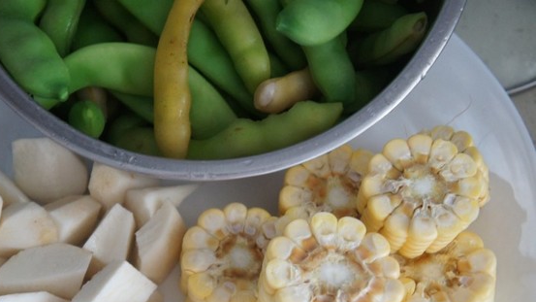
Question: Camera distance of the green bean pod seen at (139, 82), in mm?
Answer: about 448 millimeters

